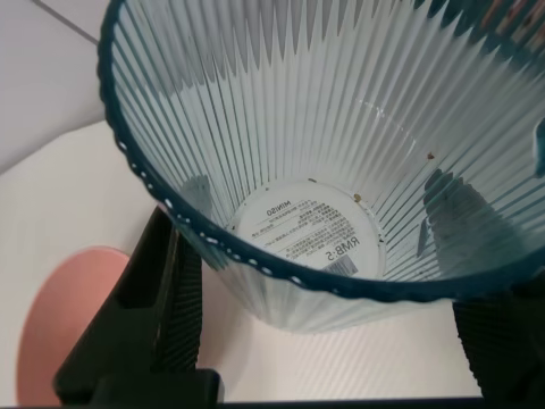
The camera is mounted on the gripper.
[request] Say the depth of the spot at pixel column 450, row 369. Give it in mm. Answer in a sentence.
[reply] Looking through the camera, the spot at pixel column 450, row 369 is about 217 millimeters away.
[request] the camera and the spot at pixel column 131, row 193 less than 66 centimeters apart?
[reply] Yes
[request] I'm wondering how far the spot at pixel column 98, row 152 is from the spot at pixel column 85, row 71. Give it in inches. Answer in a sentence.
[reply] In the real scene, the spot at pixel column 85, row 71 and the spot at pixel column 98, row 152 are separated by 3.8 inches, point to point.
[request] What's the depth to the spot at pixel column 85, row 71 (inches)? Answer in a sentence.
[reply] The distance between the lens and the spot at pixel column 85, row 71 is 14.9 inches.
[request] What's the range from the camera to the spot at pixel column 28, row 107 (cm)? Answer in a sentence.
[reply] The spot at pixel column 28, row 107 appears at a camera distance of 40.8 centimeters.
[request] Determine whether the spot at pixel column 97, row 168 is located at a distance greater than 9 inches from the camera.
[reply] Yes
